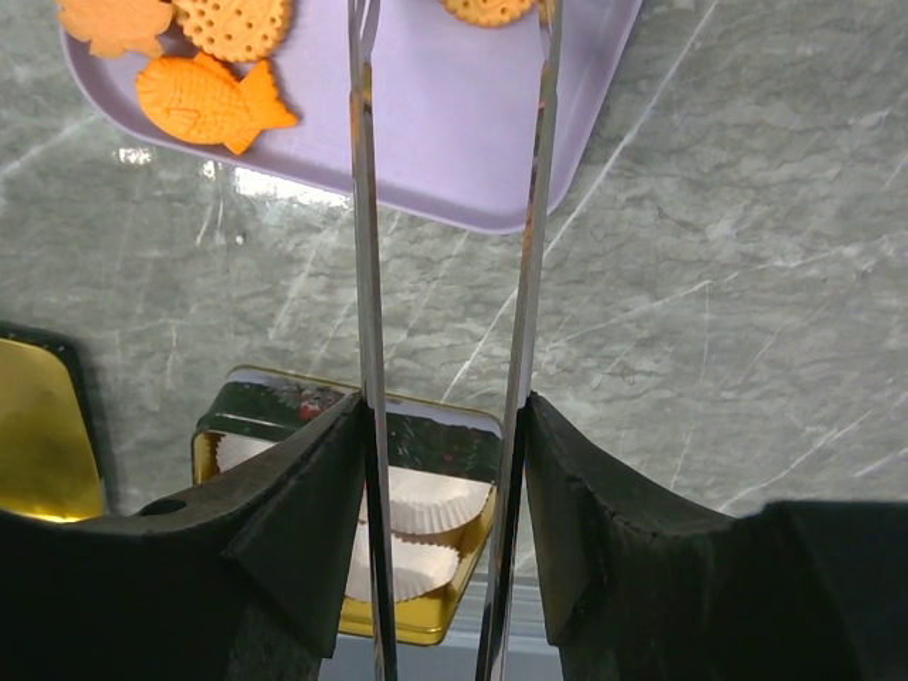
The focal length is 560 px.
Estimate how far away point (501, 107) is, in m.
0.248
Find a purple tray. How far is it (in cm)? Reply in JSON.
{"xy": [456, 85], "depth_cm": 24.4}
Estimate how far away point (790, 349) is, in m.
0.318
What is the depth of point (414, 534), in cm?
37.2
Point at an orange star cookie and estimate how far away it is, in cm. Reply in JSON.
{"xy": [118, 27], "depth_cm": 21.3}
